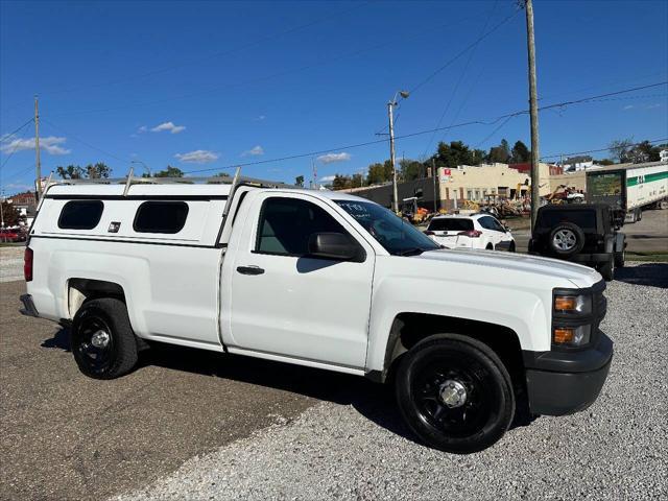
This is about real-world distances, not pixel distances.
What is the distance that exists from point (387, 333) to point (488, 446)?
1.02 m

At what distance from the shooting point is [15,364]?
6.04m

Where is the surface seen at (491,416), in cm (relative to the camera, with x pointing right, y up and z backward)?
(106, -112, -359)

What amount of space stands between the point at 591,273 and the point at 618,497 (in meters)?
1.54

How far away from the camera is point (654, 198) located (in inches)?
1622

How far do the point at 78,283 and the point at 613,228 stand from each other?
11459 millimetres

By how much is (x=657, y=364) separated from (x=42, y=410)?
5894 mm

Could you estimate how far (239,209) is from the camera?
185 inches

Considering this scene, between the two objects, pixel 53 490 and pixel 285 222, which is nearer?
pixel 53 490

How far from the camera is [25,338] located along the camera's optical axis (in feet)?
24.0

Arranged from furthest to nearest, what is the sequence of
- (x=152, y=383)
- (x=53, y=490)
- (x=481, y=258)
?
1. (x=152, y=383)
2. (x=481, y=258)
3. (x=53, y=490)

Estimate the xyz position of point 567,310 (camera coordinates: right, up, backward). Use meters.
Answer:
(1.52, -0.39, -3.47)

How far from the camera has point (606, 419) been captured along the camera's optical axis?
418 centimetres

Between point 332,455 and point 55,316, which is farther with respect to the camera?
point 55,316

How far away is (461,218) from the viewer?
15.0 m

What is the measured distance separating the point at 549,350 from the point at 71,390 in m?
4.27

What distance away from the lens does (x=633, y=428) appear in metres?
3.98

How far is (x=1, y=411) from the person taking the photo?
4605 millimetres

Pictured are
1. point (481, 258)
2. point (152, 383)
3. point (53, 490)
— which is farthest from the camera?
point (152, 383)

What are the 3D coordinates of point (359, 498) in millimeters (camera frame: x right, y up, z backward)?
(153, -1479, -3186)

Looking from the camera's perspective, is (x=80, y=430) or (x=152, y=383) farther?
(x=152, y=383)

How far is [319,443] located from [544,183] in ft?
257

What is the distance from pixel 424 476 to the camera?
3422 mm
